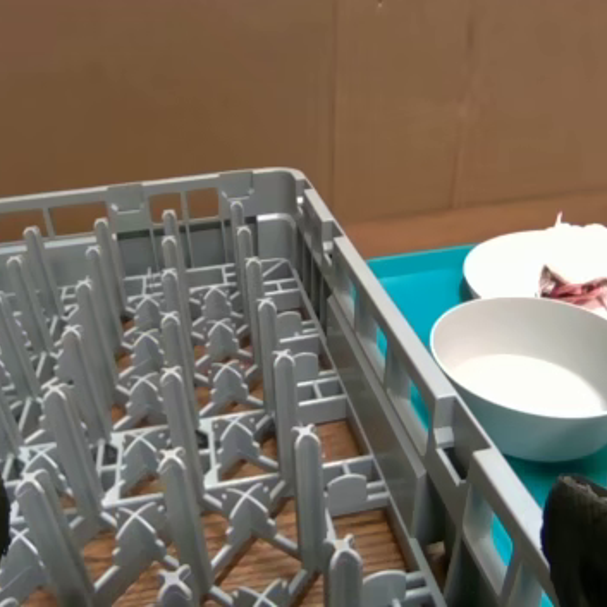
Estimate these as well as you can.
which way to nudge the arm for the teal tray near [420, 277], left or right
right

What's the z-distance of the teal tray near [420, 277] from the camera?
~50.7 cm

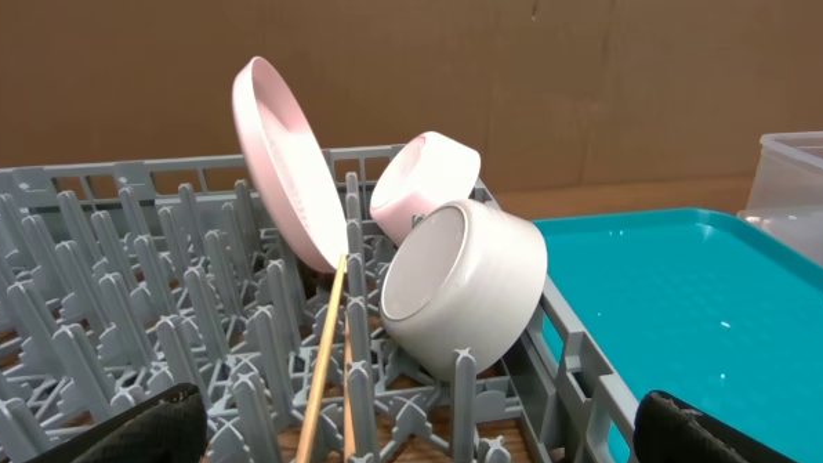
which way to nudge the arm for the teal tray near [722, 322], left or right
right

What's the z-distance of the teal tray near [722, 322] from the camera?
~37.5 cm

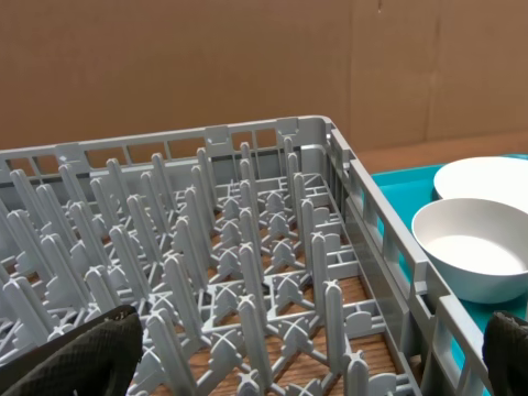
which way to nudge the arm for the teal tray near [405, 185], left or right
right

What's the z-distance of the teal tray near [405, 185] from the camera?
~50.8 cm

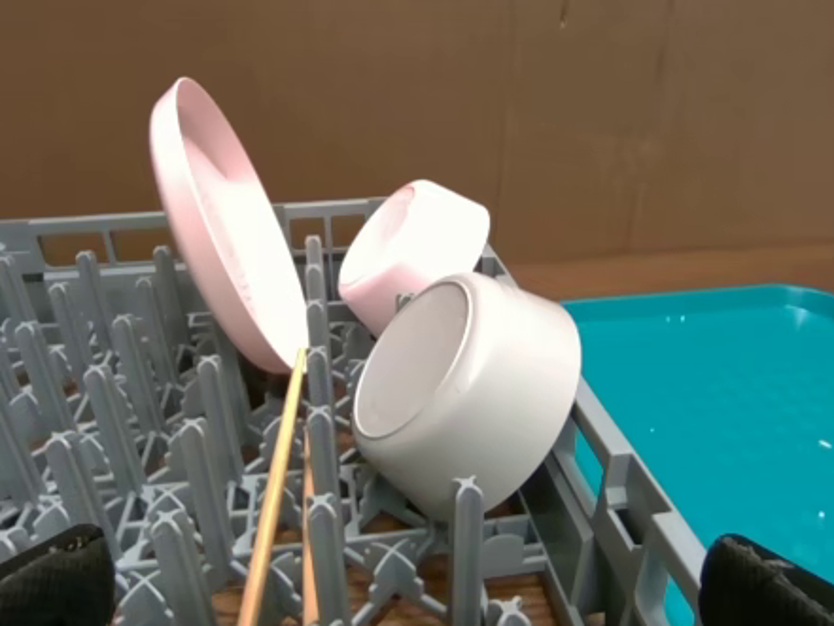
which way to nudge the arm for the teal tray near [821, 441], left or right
right

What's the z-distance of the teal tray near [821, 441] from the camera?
~37.5 cm

